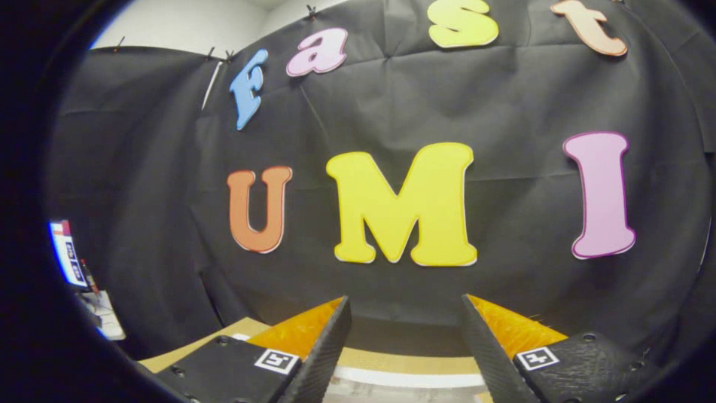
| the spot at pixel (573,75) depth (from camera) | 0.295 m |
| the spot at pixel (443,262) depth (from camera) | 0.474 m |
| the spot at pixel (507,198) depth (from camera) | 0.404 m |
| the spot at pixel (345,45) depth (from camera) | 0.582 m |
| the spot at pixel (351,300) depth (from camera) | 0.584 m |
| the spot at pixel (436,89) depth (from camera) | 0.468 m |
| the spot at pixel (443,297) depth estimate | 0.477 m |
